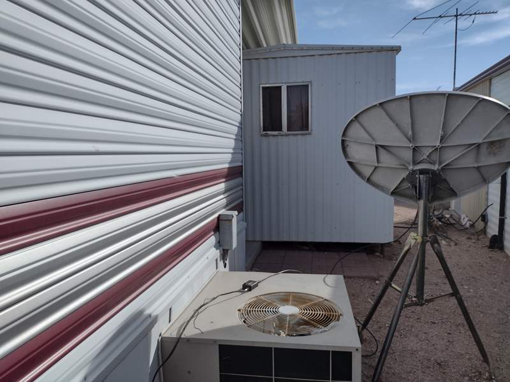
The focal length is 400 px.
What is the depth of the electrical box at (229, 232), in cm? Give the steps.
Opposite edges: (227, 210), (227, 250)
Physical size ≈ 25.0 cm
Apparent size = 250 − 210 = 40 px
Depth = focal length × physical size ÷ apparent size = 400 × 25.0 ÷ 40 = 250.0 cm
